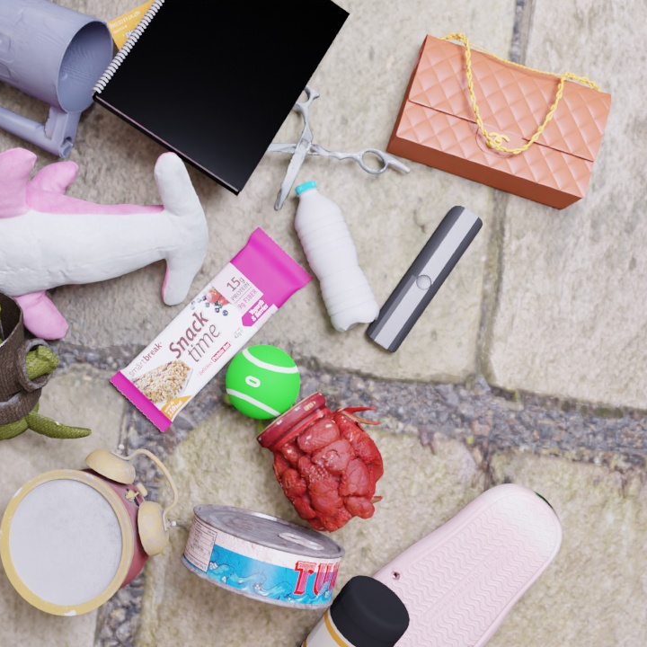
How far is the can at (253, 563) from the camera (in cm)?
68.5
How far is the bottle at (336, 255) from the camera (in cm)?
73.8
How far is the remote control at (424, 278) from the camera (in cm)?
75.0
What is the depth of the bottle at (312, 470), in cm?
71.3
